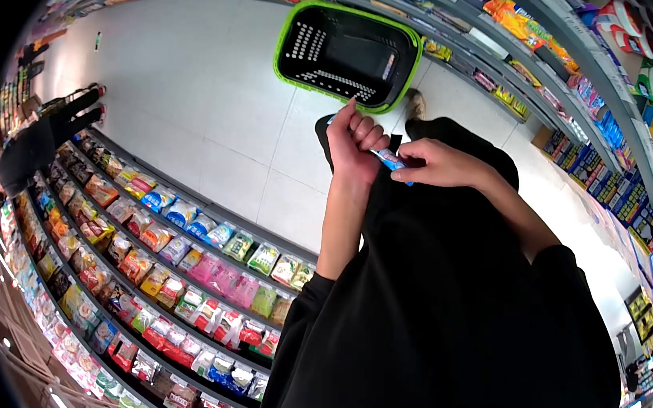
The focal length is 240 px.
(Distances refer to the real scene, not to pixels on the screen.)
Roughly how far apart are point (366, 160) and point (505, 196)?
210 millimetres

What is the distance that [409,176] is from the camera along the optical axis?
1.107ft

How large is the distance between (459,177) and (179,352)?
1.54m

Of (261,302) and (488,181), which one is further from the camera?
(261,302)

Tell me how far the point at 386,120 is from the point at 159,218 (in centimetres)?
176.3

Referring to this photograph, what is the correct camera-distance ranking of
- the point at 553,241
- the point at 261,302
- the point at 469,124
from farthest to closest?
1. the point at 261,302
2. the point at 469,124
3. the point at 553,241

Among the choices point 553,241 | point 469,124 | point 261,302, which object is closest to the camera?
point 553,241

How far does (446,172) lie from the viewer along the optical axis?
297 millimetres

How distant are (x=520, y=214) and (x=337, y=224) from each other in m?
0.27

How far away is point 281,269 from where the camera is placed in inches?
67.49

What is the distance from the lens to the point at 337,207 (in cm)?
35.4

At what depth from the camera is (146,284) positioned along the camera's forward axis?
1198 mm

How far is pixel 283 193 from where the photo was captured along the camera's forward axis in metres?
1.64

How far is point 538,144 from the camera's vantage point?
1018 millimetres

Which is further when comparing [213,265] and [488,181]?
[213,265]

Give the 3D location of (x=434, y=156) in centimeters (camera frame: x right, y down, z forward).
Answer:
(14.8, -6.8, 31.1)

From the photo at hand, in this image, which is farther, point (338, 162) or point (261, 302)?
point (261, 302)

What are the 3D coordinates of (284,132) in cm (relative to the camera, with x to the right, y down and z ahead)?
(-26.5, -44.4, 145.1)

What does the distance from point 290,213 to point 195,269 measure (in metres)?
0.78

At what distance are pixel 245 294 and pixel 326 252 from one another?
4.497 feet

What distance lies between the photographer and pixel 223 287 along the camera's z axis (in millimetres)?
1469

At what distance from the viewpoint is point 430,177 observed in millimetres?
311

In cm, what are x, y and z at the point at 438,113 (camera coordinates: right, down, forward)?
(58.4, -49.6, 113.6)
